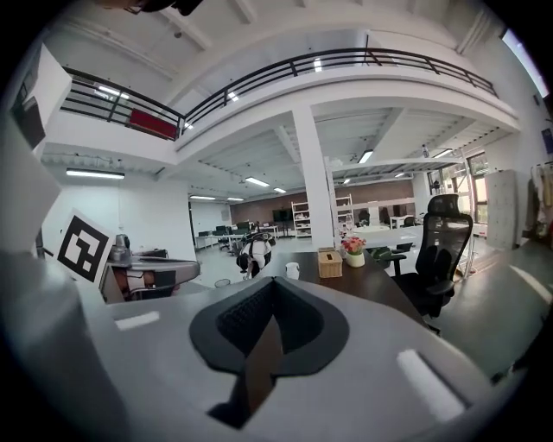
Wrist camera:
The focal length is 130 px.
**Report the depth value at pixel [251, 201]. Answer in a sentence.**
I'd say 19.3 ft.

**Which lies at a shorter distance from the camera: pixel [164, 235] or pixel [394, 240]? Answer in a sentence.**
It's pixel [394, 240].

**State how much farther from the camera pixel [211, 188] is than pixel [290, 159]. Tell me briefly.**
4.7 ft more distance.

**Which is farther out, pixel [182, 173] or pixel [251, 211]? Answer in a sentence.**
Pixel [251, 211] is the farther one.

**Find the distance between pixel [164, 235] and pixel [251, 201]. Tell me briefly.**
About 12.5 ft, straight-line.

